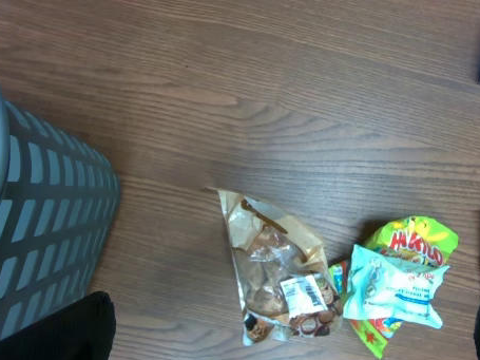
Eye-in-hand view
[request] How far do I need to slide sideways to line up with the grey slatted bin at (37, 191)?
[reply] Looks like 0.151 meters to the left.
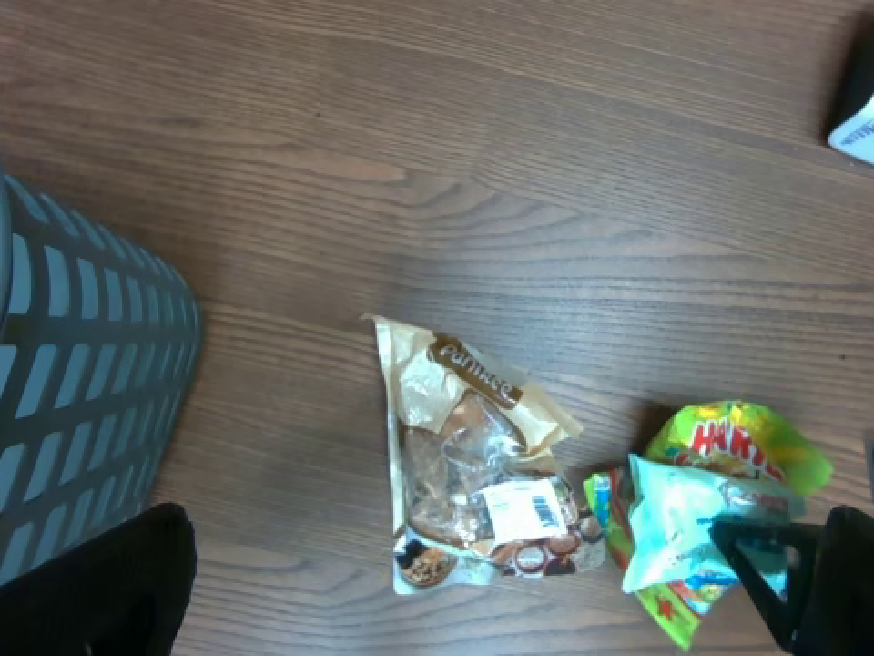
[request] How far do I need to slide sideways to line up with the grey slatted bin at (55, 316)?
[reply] Looks like 0.158 meters to the left.
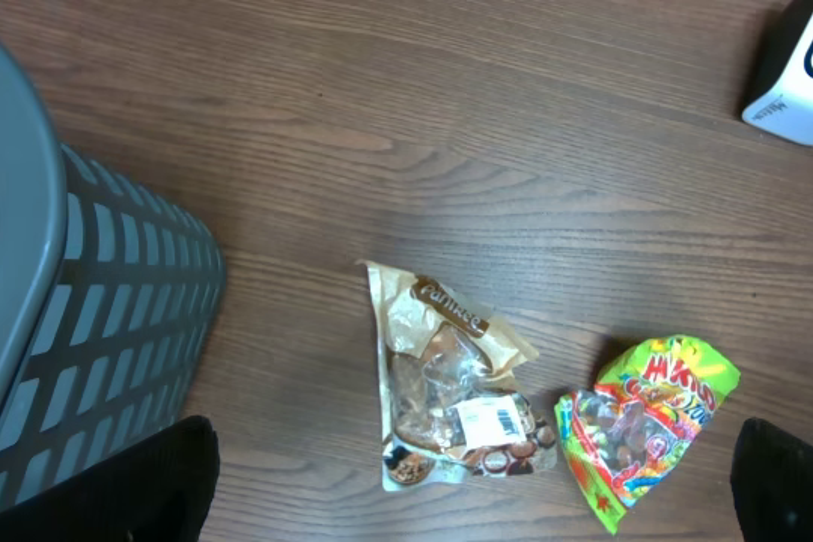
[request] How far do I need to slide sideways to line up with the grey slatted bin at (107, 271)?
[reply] Looks like 0.160 meters to the left.
